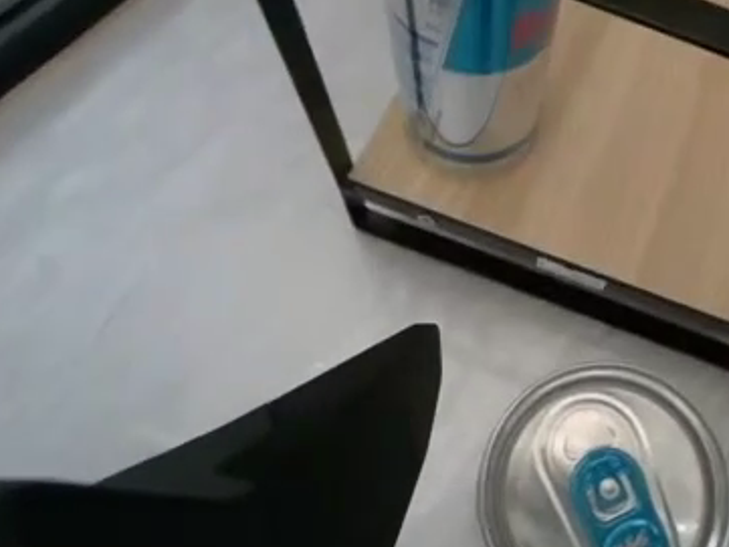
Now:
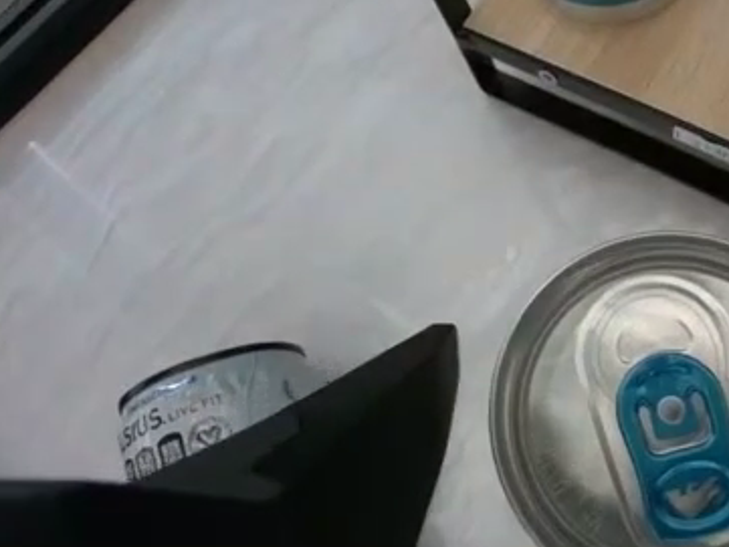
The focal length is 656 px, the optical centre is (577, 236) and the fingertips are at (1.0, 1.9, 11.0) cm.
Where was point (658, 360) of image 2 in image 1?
[598, 453]
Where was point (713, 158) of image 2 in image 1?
[570, 280]
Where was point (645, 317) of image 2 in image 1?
[585, 424]
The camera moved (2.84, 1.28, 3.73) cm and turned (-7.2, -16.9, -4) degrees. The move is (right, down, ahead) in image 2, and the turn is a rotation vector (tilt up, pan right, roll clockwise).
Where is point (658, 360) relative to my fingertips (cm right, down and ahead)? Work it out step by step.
Match in image 1: (598, 453)
Lens distortion: small
Corrected for the turn = (598, 453) rotated by (7.2, 16.9, 4) degrees = (782, 381)
Shift in x = 782 - 658 = 124 px
Pixels from centre = 782 - 577 = 205 px
Depth = (focal length · move right - pixels from centre · move ahead) / shift = (656 · 2.84 - 205 · 3.73) / 124 = (1863.04 - 764.65) / 124 = 1098.39 / 124 = 8.9 cm
Right of the camera = (x - centre x) · depth / focal length = (658 - 577) · 8.9 / 656 = 1.1 cm
Down from the camera = (y - centre y) · depth / focal length = (360 - 236) · 8.9 / 656 = 1.7 cm
From the fingertips = (right, down, depth) - fingertips = (1.1, 1.7, 8.9) - (1.0, 1.9, 11.0) = (0.1, -0.2, -2.1) cm
Would closing now pinch that exact spot? yes
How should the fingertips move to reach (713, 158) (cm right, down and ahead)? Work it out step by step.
Match in image 1: (570, 280)
Lens distortion: small
Corrected for the turn = (570, 280) rotated by (7.2, 16.9, 4) degrees = (768, 203)
Shift in x = 768 - 713 = 55 px
Pixels from centre = 768 - 577 = 191 px
Depth = (focal length · move right - pixels from centre · move ahead) / shift = (656 · 2.84 - 191 · 3.73) / 55 = (1863.04 - 712.43) / 55 = 1150.61 / 55 = 20.9 cm
Right of the camera = (x - centre x) · depth / focal length = (713 - 577) · 20.9 / 656 = 4.3 cm
Down from the camera = (y - centre y) · depth / focal length = (158 - 236) · 20.9 / 656 = -2.5 cm
From the fingertips = (right, down, depth) - fingertips = (4.3, -2.5, 20.9) - (1.0, 1.9, 11.0) = (3.3, -4.4, 9.9) cm
Would closing now pinch that exact spot? no
